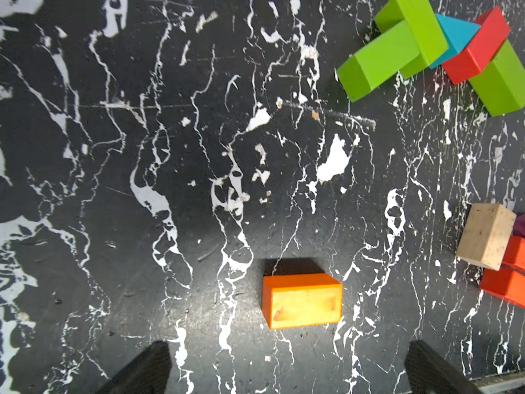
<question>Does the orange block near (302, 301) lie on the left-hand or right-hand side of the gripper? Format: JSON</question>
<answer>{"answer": "right"}</answer>
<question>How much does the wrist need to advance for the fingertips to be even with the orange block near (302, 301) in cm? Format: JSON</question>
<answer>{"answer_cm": 7.4}</answer>
